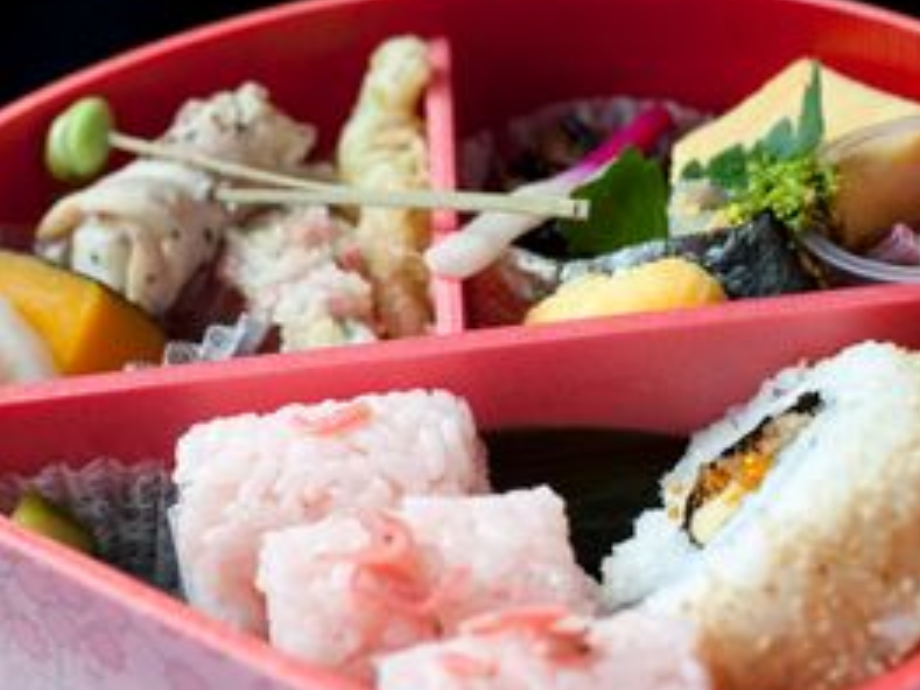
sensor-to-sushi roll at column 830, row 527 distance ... 34.8 cm
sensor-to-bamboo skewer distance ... 43.8 cm
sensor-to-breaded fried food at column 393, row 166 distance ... 45.3 cm
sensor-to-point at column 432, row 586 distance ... 35.6 cm
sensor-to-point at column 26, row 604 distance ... 36.7 cm
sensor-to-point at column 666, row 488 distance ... 39.0 cm
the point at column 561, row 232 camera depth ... 43.6 cm
